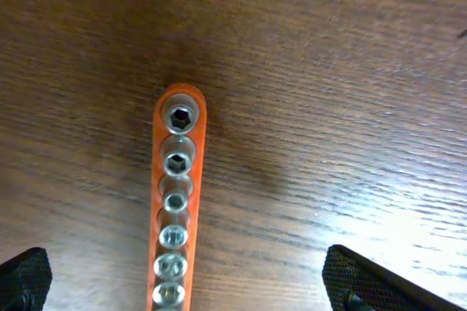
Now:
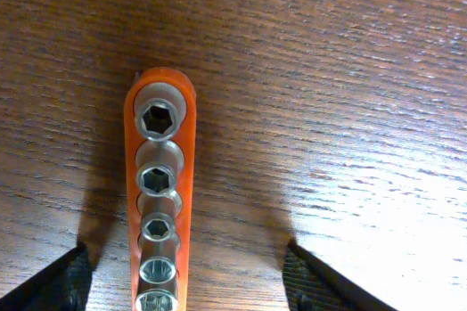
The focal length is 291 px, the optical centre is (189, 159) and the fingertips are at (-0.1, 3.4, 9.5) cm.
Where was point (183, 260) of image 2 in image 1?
[192, 233]
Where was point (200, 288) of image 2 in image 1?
[204, 265]
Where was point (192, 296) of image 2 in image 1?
[196, 271]
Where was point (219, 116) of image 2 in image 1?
[223, 120]
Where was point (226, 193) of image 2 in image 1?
[227, 183]
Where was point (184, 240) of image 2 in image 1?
[193, 215]
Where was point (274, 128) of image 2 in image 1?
[266, 131]
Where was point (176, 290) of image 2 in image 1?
[186, 255]
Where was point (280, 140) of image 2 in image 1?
[270, 140]
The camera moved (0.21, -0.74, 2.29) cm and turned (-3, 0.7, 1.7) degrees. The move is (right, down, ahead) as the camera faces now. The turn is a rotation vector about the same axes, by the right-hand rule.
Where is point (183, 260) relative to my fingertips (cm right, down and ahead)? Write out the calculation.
Match in image 1: (192, 233)
Lens distortion: small
Without the rotation = (192, 233) rotated by (3, -0.7, -1.7) degrees = (190, 217)
Parallax in y = 217 - 260 = -43 px
Pixels from centre = 217 - 159 = 58 px
Depth = (focal length × move down - pixels from centre × move ahead) / parallax = (291 × (-0.74) - 58 × 2.29) / (-43) = (-215.34 - 132.82) / (-43) = -348.16 / (-43) = 8.1 cm
Right of the camera = (x - centre x) × depth / focal length = (183 - 189) × 8.1 / 291 = -0.2 cm
Down from the camera = (y - centre y) × depth / focal length = (260 - 159) × 8.1 / 291 = 2.8 cm
From the fingertips = (right, down, depth) - fingertips = (-0.2, 2.8, 8.1) - (-0.1, 3.4, 9.5) = (-0.1, -0.6, -1.4) cm
Would closing now pinch that exact spot? maybe
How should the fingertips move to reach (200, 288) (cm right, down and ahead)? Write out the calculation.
Match in image 1: (204, 265)
Lens distortion: small
Without the rotation = (204, 265) rotated by (3, -0.7, -1.7) degrees = (203, 248)
Parallax in y = 248 - 288 = -40 px
Pixels from centre = 248 - 159 = 89 px
Depth = (focal length × move down - pixels from centre × move ahead) / parallax = (291 × (-0.74) - 89 × 2.29) / (-40) = (-215.34 - 203.81) / (-40) = -419.15 / (-40) = 10.5 cm
Right of the camera = (x - centre x) × depth / focal length = (200 - 189) × 10.5 / 291 = 0.4 cm
Down from the camera = (y - centre y) × depth / focal length = (288 - 159) × 10.5 / 291 = 4.7 cm
From the fingertips = (right, down, depth) - fingertips = (0.4, 4.7, 10.5) - (-0.1, 3.4, 9.5) = (0.5, 1.3, 1.0) cm
Would closing now pinch that exact spot? maybe
